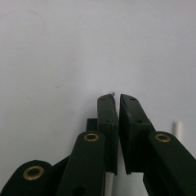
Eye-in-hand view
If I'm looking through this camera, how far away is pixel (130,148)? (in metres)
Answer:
0.071 metres
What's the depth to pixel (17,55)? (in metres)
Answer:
0.131 metres
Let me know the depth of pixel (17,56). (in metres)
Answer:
0.131 metres
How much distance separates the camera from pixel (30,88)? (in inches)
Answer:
4.8 inches
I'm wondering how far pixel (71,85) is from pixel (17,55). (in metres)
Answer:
0.048 metres
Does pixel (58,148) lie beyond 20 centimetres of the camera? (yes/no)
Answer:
no
